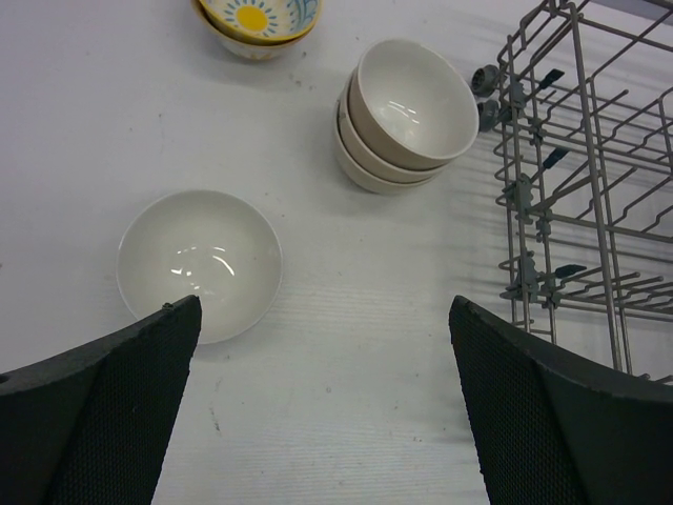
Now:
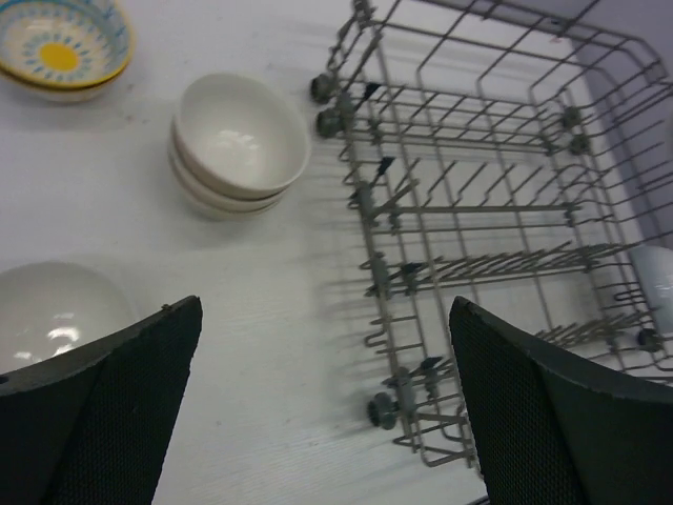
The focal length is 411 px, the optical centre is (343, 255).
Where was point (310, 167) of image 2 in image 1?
[460, 157]
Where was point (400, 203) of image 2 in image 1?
[552, 209]
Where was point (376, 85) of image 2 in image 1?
[559, 73]
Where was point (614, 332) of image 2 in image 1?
out of view
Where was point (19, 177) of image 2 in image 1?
[199, 120]
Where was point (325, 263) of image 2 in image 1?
[460, 256]
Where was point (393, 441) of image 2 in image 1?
hidden
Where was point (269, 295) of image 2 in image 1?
[399, 275]
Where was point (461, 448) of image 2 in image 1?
hidden
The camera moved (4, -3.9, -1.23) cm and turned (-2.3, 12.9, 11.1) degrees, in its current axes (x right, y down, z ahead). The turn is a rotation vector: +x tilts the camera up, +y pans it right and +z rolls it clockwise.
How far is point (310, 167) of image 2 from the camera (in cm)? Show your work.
In image 1: (460, 157)
Lens distortion: small
Without the rotation = (460, 157) rotated by (2.3, -12.9, -11.1) degrees = (344, 131)
Disparity in y = 131 - 167 = -36 px
Pixels from centre = 131 - 255 = -124 px
Depth = (focal length × move down - pixels from centre × move ahead) / disparity = (411 × (-3.9) - (-124) × (-1.23)) / (-36) = (-1602.9 - 152.52) / (-36) = -1755.42 / (-36) = 48.8 cm
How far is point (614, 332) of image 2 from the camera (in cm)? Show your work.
In image 1: out of view, so can't triangulate
Depth ≈ 57.8 cm
